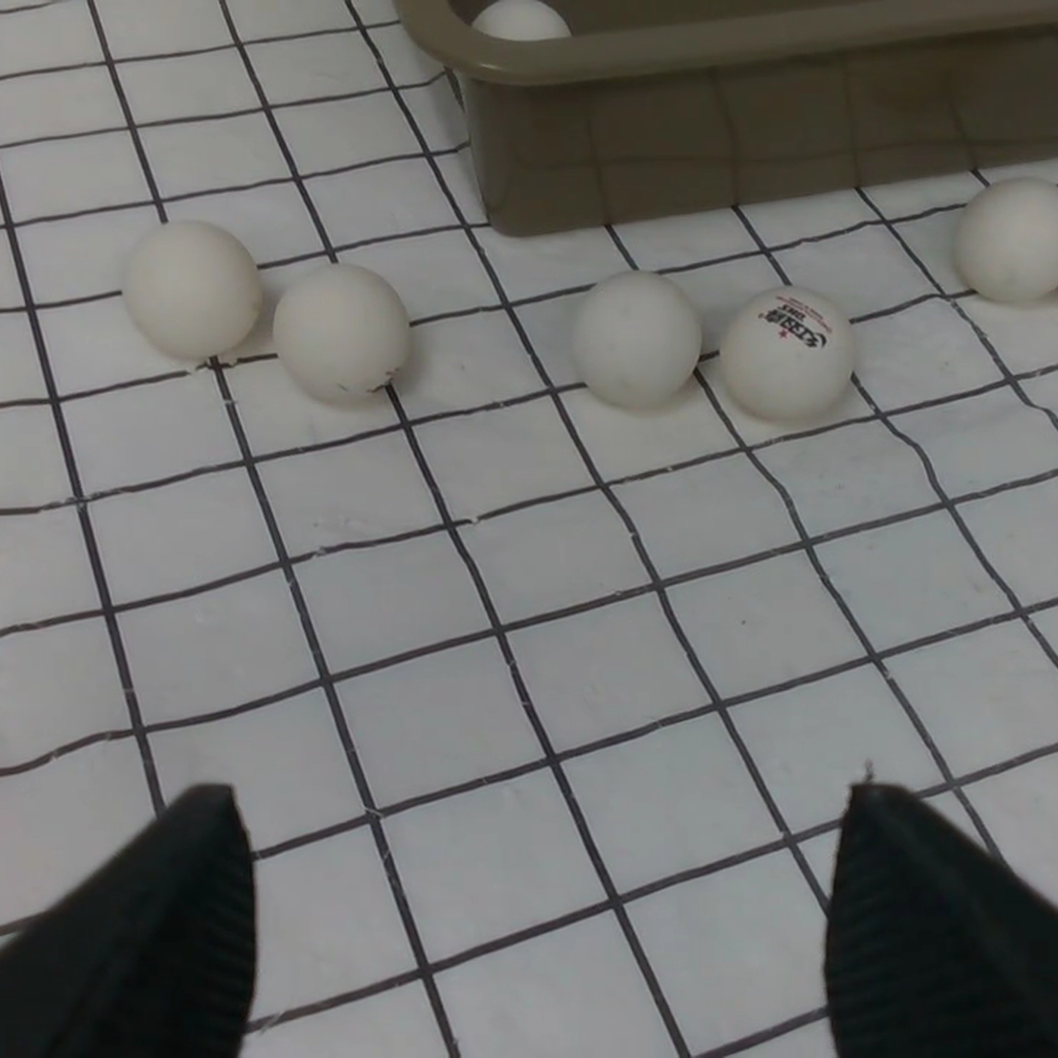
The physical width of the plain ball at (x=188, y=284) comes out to 4.1cm.
